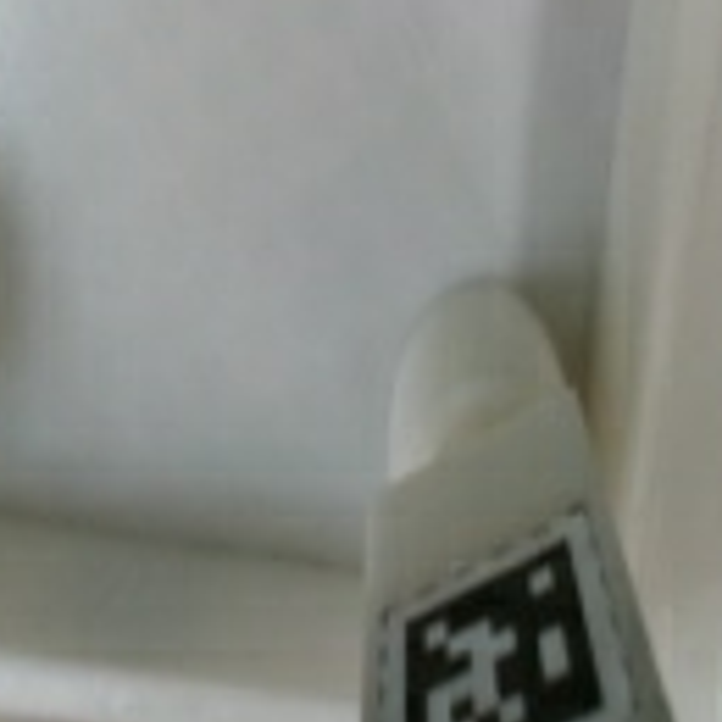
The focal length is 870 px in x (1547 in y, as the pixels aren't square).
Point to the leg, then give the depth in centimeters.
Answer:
(508,652), 9.6 centimeters

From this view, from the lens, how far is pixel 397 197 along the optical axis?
0.155 m

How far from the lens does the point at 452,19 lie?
148mm

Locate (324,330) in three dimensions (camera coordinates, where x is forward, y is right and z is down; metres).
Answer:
(0.160, -0.006, -0.003)

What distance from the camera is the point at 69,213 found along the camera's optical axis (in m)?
0.158

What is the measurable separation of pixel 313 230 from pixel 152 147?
0.028 meters

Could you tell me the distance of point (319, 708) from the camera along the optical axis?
0.148 metres

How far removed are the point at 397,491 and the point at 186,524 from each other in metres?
0.058

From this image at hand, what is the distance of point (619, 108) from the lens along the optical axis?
0.149 metres

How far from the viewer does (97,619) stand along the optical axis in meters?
0.155

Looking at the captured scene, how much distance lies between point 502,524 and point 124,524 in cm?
8.5

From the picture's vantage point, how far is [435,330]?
0.501 feet

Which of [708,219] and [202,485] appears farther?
[202,485]

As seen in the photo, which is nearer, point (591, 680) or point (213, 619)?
point (591, 680)

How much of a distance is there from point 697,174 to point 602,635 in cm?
5.1

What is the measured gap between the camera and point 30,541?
0.545 feet

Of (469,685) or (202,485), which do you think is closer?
(469,685)

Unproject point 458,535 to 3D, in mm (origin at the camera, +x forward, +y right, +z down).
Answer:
(113, 13, 13)
